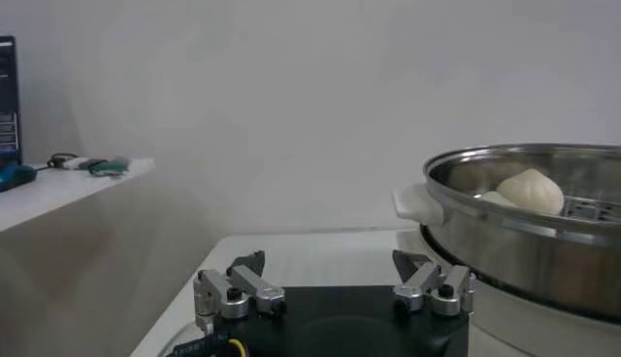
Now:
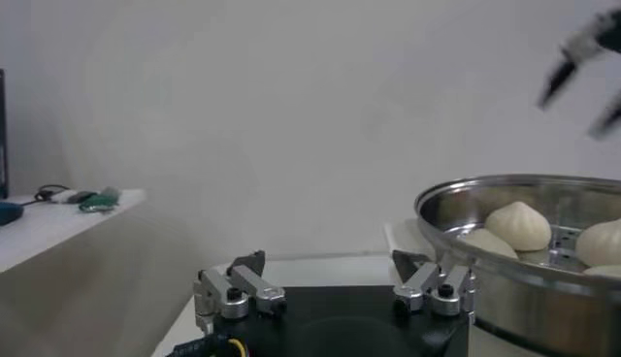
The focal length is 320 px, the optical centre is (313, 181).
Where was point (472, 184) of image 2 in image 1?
[483, 153]
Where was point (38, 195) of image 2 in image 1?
[50, 162]
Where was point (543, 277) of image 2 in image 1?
[556, 229]
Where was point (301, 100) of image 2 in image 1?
[310, 71]
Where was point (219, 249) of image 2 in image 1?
[227, 222]
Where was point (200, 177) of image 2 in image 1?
[208, 149]
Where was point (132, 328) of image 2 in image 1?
[142, 298]
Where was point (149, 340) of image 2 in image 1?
[159, 310]
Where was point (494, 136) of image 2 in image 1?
[508, 110]
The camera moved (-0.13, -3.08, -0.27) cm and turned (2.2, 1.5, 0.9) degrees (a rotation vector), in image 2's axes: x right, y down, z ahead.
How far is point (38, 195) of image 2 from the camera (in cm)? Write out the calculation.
Match in image 1: (50, 162)
Lens distortion: small
Without the rotation = (50, 162) rotated by (-2.2, -1.5, -0.9) degrees = (36, 178)
Parallax in y = 178 - 195 = -17 px
Pixels from centre = 178 - 181 = -3 px
Depth = (focal length * move down - pixels from centre * move ahead) / parallax = (320 * (-3.08) - (-3) * (-0.27)) / (-17) = (-985.6 - 0.81) / (-17) = -986.41 / (-17) = 58.0 cm
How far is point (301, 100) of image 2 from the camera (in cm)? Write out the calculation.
Match in image 1: (310, 71)
Lens distortion: small
Without the rotation = (310, 71) rotated by (-2.2, -1.5, -0.9) degrees = (300, 85)
Parallax in y = 85 - 100 = -15 px
Pixels from centre = 85 - 181 = -96 px
Depth = (focal length * move down - pixels from centre * move ahead) / parallax = (320 * (-3.08) - (-96) * (-0.27)) / (-15) = (-985.6 - 25.92) / (-15) = -1011.52 / (-15) = 67.4 cm
